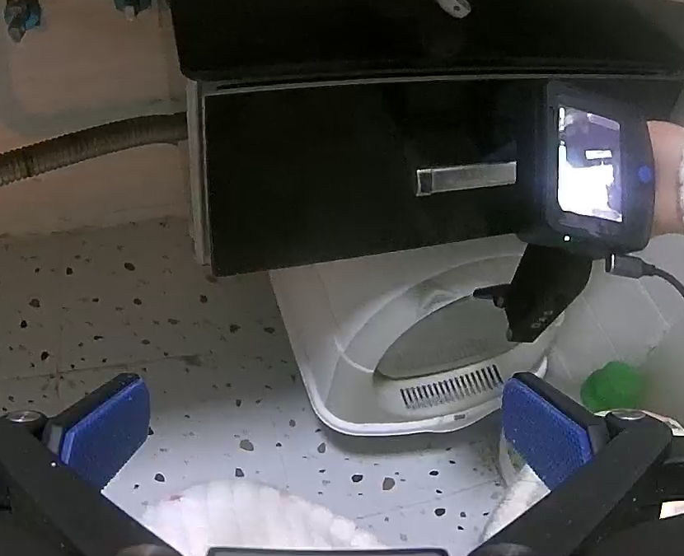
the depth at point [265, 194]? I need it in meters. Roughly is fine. 0.48 meters
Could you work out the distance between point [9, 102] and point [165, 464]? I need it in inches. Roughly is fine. 23 inches
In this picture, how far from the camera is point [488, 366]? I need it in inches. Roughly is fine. 31 inches
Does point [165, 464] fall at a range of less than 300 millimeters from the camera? nope
